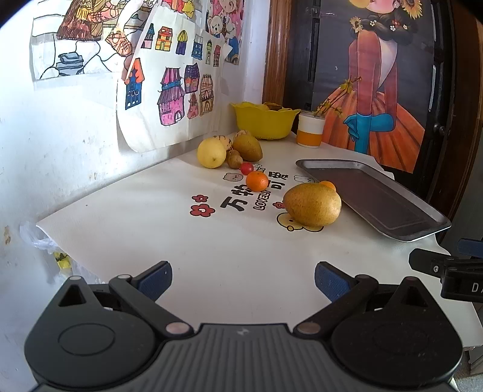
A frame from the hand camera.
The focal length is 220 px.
[INFO] the yellow bowl length: 6 inches
[INFO] distant one of the yellow bowl, the dark metal tray: The yellow bowl
